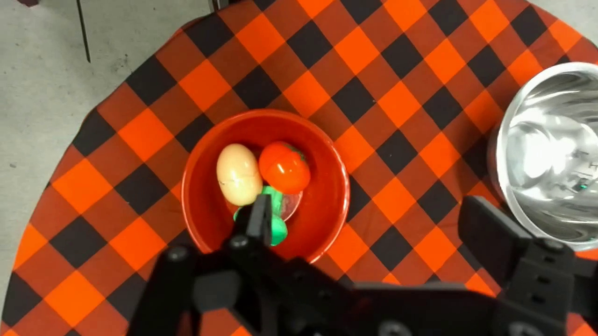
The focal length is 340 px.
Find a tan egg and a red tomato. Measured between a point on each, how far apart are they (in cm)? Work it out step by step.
Tan egg: pixel (238, 175), depth ≈ 33.9 cm
Red tomato: pixel (285, 167), depth ≈ 33.5 cm
Offset in the image plane ≈ 4.7 cm
Depth offset = 33.9 − 33.5 = 0.4 cm
Total distance = √(offset in the image plane² + depth offset²) = √(4.7² + 0.4²) = 4.7 cm
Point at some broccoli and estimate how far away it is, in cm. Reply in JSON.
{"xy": [279, 230], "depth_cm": 34.4}
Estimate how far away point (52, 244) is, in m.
0.357
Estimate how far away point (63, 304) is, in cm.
35.9
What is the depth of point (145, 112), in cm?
36.9
